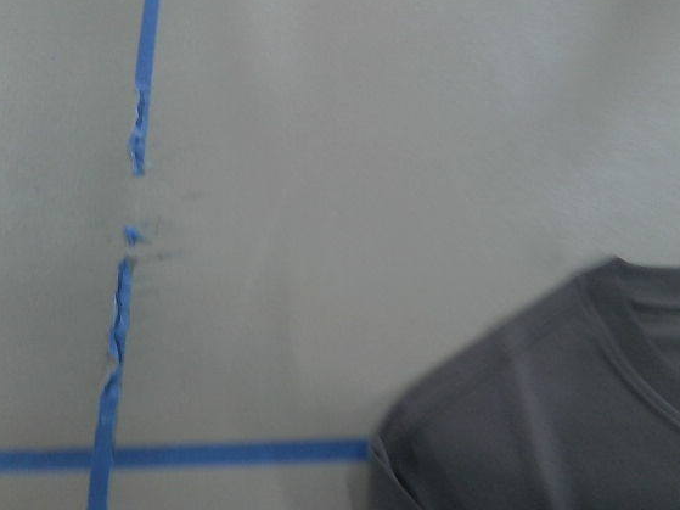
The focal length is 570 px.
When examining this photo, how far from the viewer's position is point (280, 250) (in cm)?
29.7

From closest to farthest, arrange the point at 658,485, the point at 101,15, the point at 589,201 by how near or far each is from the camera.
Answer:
the point at 658,485, the point at 589,201, the point at 101,15

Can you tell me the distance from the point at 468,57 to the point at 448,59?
12 millimetres

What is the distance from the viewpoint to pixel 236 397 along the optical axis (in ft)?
0.895

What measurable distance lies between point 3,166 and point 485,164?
0.268 meters

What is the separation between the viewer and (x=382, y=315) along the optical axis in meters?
0.283

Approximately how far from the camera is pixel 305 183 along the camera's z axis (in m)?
0.310

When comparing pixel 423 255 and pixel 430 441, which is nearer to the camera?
pixel 430 441

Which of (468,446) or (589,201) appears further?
(589,201)

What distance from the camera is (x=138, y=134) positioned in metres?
0.325

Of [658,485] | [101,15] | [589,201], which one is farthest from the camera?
[101,15]

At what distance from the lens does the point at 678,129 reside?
0.311 m

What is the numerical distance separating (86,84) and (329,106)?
0.470 feet

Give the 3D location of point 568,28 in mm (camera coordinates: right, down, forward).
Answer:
(138, -136, 337)

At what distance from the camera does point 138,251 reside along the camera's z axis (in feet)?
0.987

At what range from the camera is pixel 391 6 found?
348 mm

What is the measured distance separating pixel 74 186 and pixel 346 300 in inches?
6.40

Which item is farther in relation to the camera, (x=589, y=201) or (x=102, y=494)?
(x=589, y=201)

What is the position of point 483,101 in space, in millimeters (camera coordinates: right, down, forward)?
(82, -88, 322)

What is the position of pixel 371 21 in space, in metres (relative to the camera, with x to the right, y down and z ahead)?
(0.019, -0.142, 0.345)

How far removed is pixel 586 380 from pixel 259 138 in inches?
8.39

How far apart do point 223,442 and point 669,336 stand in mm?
222

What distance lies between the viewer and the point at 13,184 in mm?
318
